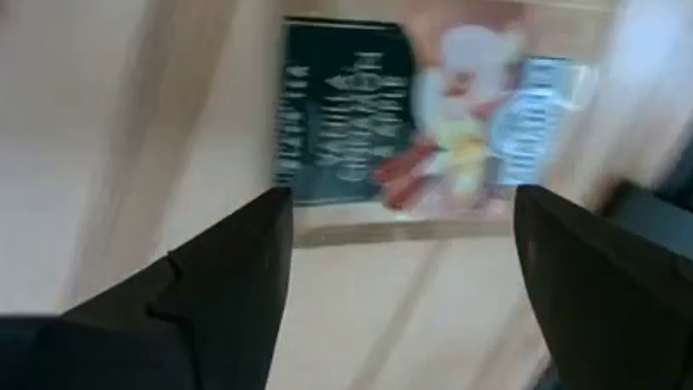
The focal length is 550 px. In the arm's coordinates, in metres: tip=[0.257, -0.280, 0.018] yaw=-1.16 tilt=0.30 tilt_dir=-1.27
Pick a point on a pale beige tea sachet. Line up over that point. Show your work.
Pale beige tea sachet: at (431, 108)
Where the gripper would land: (372, 164)
Offset right in the picture ≈ 0.014 m
Offset up in the picture ≈ 0.012 m
Picture right, in the arm's axes = (cos(yaw), sin(yaw)) = (cos(-1.16), sin(-1.16)) = (0.399, -0.917)
Picture up, in the arm's axes = (-sin(yaw), cos(yaw)) = (0.917, 0.399)
Move = offset right × picture right + offset up × picture up = 0.014 × (0.399, -0.917) + 0.012 × (0.917, 0.399) = (0.017, -0.008) m
Target = tip + move = (0.257, -0.280) + (0.017, -0.008) = (0.274, -0.288) m
Distance to move = √(0.017² + (-0.008)²) = 0.019 m
Lined up before moving (within 0.02 m)? 0.019 < 0.02, so yes
